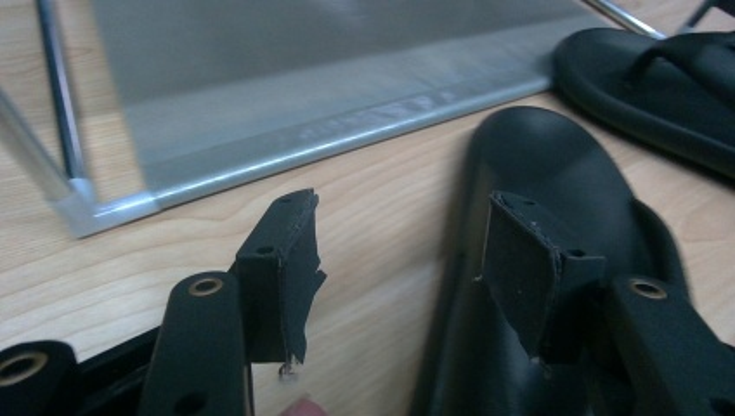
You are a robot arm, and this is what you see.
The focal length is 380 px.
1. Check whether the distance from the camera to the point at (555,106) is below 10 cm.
No.
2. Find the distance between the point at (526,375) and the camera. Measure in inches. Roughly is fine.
5 in.
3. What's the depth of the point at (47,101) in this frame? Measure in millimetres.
207 mm.
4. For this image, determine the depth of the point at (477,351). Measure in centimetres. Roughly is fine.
13 cm.
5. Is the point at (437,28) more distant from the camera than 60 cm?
No.
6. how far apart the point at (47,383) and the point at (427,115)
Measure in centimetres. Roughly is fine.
22 cm.
